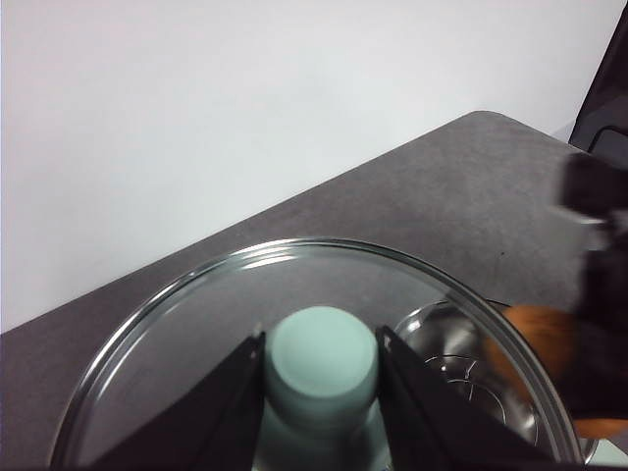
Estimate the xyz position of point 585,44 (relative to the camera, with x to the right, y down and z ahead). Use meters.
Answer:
(0.684, -0.497, 1.159)

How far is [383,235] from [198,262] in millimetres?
269

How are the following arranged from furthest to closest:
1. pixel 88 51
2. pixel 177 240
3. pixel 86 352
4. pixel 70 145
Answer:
1. pixel 177 240
2. pixel 86 352
3. pixel 70 145
4. pixel 88 51

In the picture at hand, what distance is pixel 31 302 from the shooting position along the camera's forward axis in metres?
0.52

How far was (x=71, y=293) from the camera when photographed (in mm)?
549

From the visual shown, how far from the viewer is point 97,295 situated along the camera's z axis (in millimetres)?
560

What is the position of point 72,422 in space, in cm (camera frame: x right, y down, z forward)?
(-7.9, 6.0, 14.3)

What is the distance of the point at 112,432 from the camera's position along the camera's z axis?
5.64 inches

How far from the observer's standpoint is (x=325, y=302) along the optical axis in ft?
0.59

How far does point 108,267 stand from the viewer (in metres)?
0.56

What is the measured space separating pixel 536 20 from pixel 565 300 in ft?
2.10

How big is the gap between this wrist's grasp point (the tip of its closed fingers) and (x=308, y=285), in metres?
0.06

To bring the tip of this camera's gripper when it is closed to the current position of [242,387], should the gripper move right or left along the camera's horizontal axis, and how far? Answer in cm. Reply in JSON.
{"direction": "left", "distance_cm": 1.7}

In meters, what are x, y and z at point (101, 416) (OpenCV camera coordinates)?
(-0.072, 0.059, 0.146)

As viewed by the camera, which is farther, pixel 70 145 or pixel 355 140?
pixel 355 140

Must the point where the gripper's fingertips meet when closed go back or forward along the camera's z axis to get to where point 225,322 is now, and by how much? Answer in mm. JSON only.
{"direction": "forward", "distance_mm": 50}

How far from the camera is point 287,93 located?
59.7 cm

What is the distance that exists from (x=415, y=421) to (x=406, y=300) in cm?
9.5

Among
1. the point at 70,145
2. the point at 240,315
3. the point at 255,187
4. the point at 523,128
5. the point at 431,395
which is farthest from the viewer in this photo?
the point at 523,128

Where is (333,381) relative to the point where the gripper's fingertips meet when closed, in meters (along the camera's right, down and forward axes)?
(0.002, 0.005, -0.018)

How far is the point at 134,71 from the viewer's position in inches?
17.71

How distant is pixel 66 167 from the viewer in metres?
0.46

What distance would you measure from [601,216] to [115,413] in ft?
0.96

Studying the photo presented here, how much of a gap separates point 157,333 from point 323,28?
516 mm

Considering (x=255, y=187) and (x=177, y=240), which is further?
(x=255, y=187)

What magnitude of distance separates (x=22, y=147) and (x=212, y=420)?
445mm

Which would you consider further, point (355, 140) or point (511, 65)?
point (511, 65)
